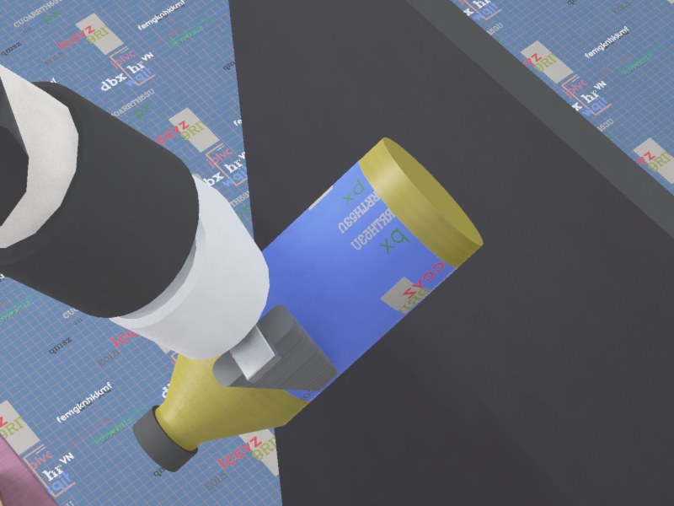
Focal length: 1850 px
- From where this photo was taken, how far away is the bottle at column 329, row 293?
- I'd say 0.81 meters.
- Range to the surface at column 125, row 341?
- Approximately 2.19 meters.
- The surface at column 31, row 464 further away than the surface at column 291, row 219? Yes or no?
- yes
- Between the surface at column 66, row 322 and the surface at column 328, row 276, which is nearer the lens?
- The closer one is the surface at column 328, row 276.
